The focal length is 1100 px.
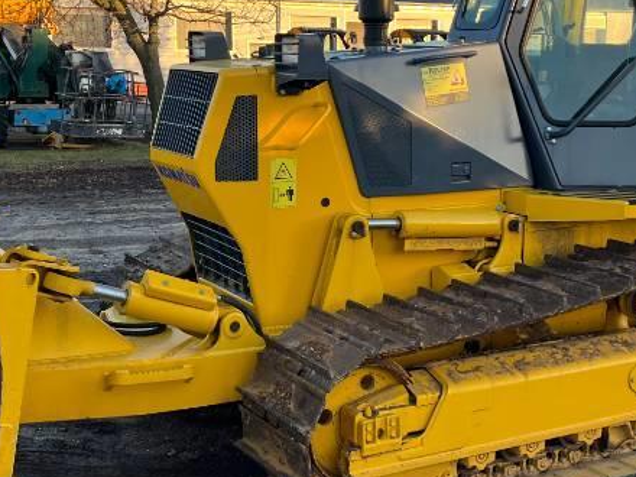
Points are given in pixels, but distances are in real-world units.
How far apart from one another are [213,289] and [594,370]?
178 cm

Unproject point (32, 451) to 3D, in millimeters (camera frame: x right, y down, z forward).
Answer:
(-1456, 1090, 5848)

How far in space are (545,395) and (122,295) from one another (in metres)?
1.92

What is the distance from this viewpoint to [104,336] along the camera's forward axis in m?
4.66

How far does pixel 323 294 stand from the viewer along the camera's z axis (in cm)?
503

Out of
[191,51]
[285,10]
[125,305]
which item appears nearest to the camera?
[125,305]

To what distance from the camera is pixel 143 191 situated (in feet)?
51.0

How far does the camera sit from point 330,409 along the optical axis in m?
4.59

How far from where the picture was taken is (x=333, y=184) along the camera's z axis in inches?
196

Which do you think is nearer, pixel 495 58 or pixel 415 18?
pixel 495 58

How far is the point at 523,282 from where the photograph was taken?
16.5ft

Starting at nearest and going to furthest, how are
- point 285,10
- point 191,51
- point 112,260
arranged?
1. point 191,51
2. point 112,260
3. point 285,10

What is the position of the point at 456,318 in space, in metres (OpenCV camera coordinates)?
(0.60, 0.34, 4.75)

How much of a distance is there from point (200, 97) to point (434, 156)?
1.12 m

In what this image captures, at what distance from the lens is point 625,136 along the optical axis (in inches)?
211

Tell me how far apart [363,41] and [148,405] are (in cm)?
222

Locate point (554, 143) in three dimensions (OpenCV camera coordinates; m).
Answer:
(1.15, -0.46, 5.29)

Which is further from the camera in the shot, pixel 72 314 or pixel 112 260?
pixel 112 260

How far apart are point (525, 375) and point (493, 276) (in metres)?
0.53

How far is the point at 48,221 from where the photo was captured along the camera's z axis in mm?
12816

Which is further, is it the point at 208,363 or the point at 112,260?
the point at 112,260

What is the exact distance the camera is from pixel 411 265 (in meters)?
5.20

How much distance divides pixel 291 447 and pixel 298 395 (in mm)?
236
